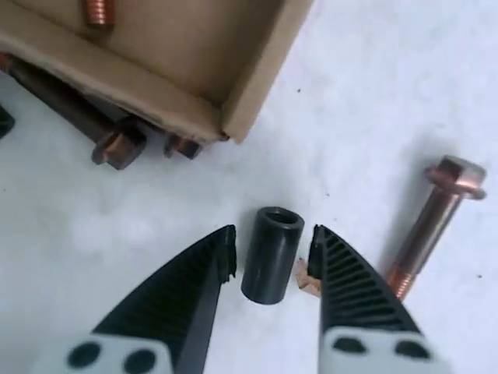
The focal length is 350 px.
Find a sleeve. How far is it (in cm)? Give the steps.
Position in the image: (270, 261)
Edge pixels: (256, 303), (283, 208)
Size in pixels = √((283 − 256)² + (303 − 208)²) = 99 px
True size ≈ 4.0 cm
Distance from the camera = focal length × true size / size in pixels = 350 × 4.0 / 99 = 14.1 cm
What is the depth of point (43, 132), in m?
0.144
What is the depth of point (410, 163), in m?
0.148
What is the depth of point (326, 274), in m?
0.104
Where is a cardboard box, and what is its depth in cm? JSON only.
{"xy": [257, 86], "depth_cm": 9.6}
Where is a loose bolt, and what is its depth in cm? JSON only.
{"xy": [432, 226], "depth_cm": 14.0}
